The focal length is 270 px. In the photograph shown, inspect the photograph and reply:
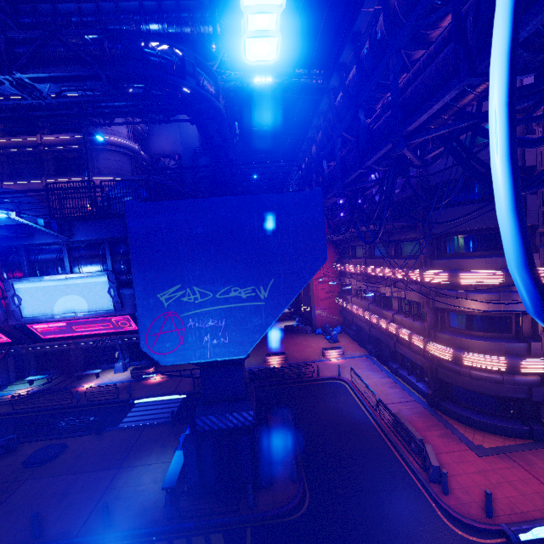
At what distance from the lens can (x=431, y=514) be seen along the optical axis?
37.4ft

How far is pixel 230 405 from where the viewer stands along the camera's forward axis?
44.7 feet

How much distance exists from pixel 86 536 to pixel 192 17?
52803 millimetres

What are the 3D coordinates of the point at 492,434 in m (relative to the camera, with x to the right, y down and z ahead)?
(12.55, 9.26, 15.48)

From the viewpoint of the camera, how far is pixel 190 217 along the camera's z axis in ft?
33.0

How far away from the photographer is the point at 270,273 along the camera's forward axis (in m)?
10.3

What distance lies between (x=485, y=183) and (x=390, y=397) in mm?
18661

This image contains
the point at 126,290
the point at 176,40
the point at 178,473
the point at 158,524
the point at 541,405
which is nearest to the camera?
the point at 126,290

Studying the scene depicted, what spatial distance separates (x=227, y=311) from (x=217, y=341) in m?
1.20

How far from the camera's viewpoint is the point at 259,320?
10.4 metres

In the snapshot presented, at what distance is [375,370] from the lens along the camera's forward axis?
24.9m

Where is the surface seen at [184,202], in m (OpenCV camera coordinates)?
(-3.24, -2.55, 10.01)

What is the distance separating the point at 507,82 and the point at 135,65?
18.4m

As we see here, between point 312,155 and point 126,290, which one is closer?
point 126,290

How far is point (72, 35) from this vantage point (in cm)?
1398

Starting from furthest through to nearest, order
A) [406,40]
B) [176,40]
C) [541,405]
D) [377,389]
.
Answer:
[176,40]
[377,389]
[541,405]
[406,40]

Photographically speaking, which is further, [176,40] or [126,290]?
[176,40]

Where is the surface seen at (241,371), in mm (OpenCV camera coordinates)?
(-1518, 5026, 13688)

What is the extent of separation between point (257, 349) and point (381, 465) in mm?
20272

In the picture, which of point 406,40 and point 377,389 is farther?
point 377,389

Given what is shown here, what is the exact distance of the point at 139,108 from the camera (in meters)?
21.7

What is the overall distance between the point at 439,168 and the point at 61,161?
3893 centimetres

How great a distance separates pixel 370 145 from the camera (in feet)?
30.9
